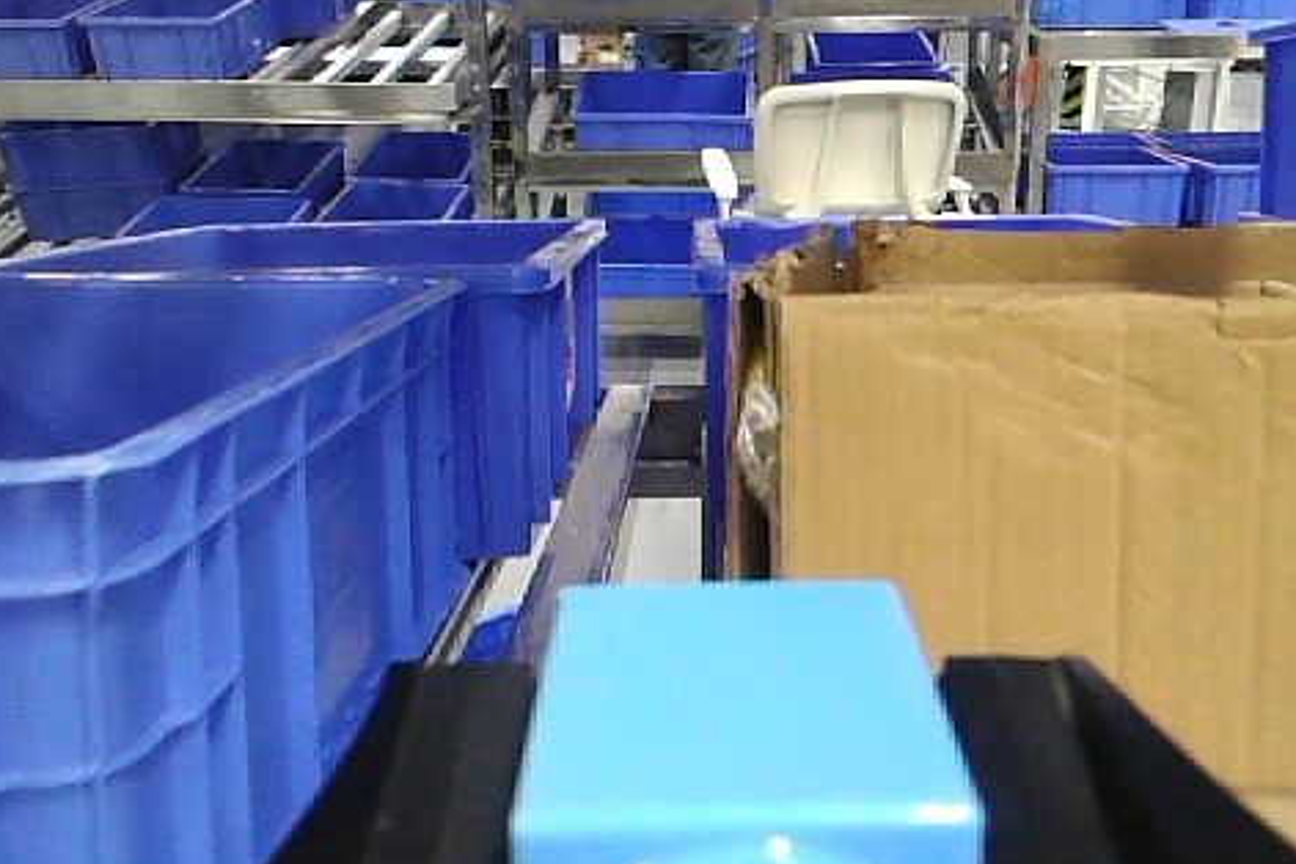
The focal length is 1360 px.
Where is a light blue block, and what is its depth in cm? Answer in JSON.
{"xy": [747, 777], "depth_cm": 9.2}
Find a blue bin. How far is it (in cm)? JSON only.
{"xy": [127, 570], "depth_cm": 33.0}
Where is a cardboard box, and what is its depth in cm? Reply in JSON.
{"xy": [1176, 521], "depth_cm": 42.3}
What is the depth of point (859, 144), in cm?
260.5
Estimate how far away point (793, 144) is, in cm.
260.0
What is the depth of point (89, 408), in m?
0.73
